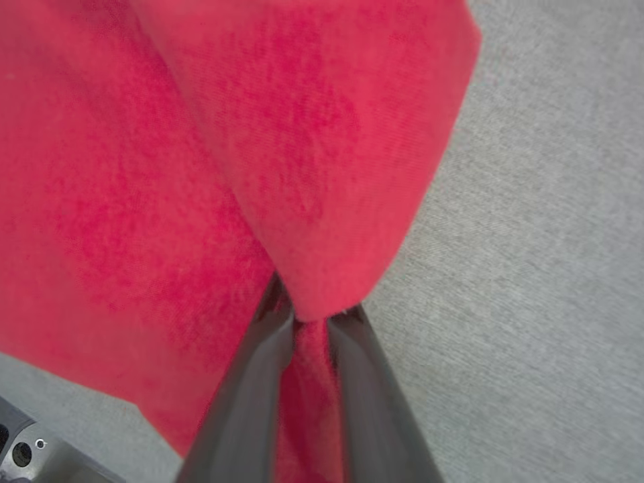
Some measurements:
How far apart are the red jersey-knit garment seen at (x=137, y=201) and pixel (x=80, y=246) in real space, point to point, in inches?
About 1.3 in.
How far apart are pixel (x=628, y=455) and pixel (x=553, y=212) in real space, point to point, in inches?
About 4.2 in.
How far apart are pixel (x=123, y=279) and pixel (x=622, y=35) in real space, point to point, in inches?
About 9.4 in.
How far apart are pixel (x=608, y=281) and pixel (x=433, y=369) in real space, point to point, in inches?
About 3.1 in.
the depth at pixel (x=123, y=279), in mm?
About 135 mm.
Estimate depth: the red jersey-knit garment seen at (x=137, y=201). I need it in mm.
About 129 mm.
